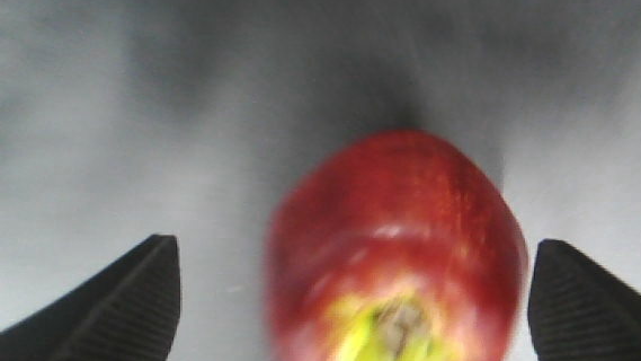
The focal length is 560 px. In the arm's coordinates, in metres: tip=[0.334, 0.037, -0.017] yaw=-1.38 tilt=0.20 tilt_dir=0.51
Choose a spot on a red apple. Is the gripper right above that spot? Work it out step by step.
Red apple: pixel (399, 258)
Going straight down, the gripper lands at: (363, 267)
Gap right in the picture ≈ 0.009 m
Gap up in the picture ≈ 0.002 m
Picture right, in the arm's axes = (cos(yaw), sin(yaw)) = (cos(-1.38), sin(-1.38)) = (0.190, -0.982)
Picture up, in the arm's axes = (-sin(yaw), cos(yaw)) = (0.982, 0.190)
Move = gap right · picture right + gap up · picture up = 0.009 · (0.190, -0.982) + 0.002 · (0.982, 0.190) = (0.004, -0.008) m
Goal = tip + move = (0.334, 0.037) + (0.004, -0.008) = (0.338, 0.029) m
Length of the move = √(0.004² + (-0.008)²) = 0.009 m
Lined up (within 0.02 m)? 0.009 < 0.02, so yes
